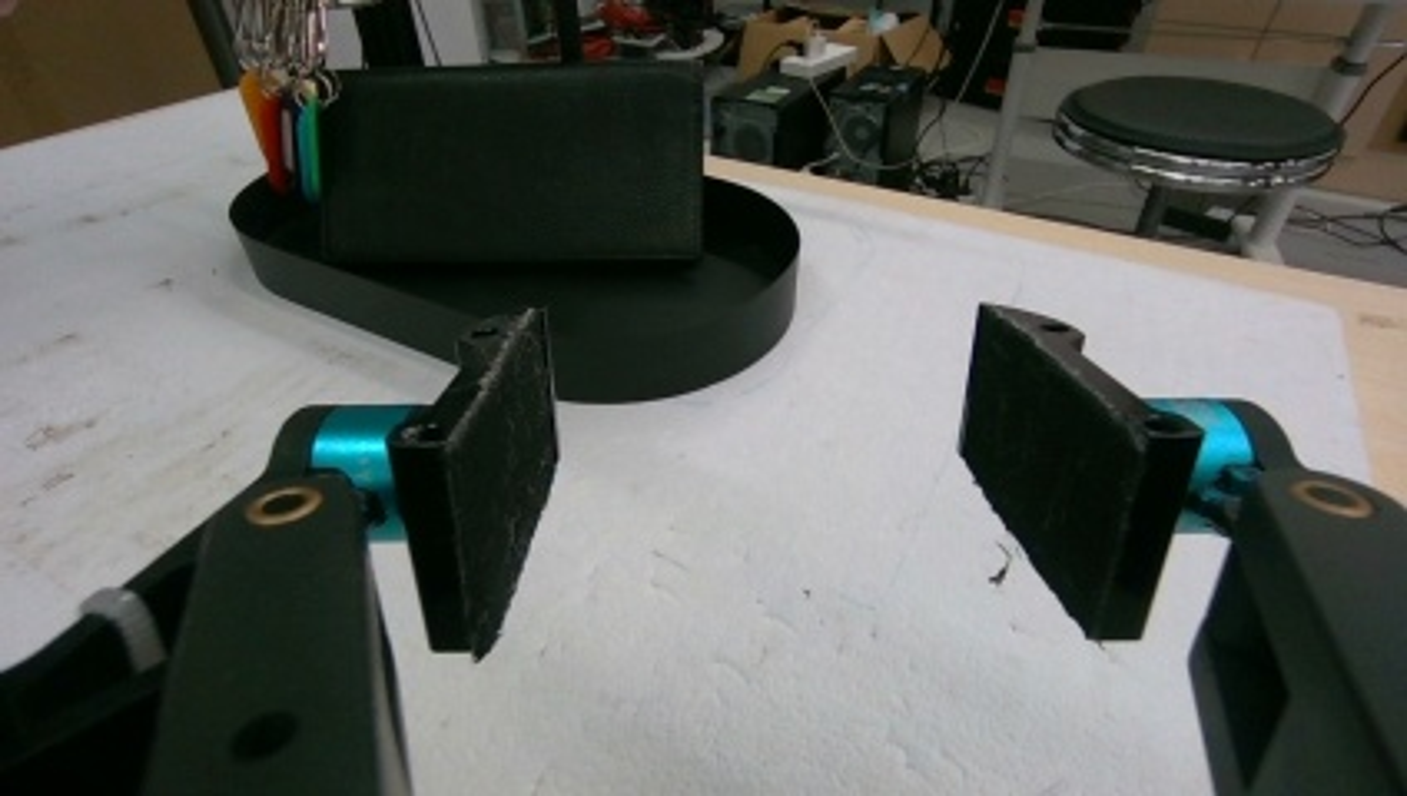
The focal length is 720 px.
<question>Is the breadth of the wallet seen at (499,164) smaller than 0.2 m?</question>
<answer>yes</answer>
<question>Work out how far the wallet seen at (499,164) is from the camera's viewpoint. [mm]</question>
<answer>about 340 mm</answer>
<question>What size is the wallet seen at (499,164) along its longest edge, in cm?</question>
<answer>about 18.3 cm</answer>
